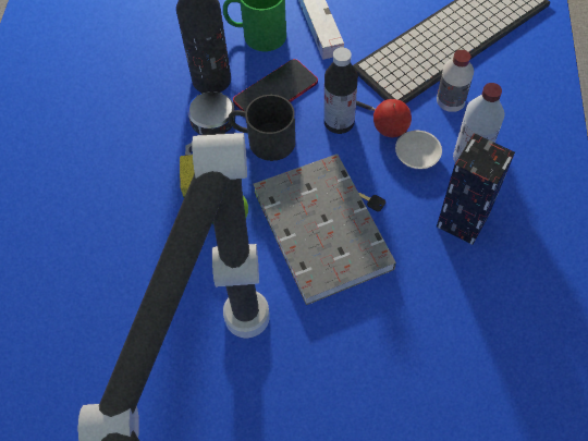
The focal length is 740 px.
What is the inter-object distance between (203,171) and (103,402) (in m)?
0.30

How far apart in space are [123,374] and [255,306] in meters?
0.29

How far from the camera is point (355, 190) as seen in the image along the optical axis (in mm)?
1273

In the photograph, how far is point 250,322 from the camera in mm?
1150

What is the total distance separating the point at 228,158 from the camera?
864 mm

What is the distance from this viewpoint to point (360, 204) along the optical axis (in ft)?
4.13

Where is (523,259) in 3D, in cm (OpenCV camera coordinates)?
(38.8, 6.6, 122.9)

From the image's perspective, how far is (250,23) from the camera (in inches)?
55.47

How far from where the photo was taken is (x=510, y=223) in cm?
126.3

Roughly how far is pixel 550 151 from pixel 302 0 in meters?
0.58

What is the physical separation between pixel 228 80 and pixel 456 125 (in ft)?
1.45

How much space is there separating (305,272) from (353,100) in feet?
1.06

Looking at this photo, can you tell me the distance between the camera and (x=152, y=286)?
0.88 meters

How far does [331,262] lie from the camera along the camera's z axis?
3.954ft

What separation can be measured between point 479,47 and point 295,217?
53.4cm

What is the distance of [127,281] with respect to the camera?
1229 millimetres

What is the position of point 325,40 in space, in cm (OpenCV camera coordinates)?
(6.1, -34.9, 143.2)

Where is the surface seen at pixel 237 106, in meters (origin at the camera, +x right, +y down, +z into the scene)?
(-0.105, -0.215, 1.394)
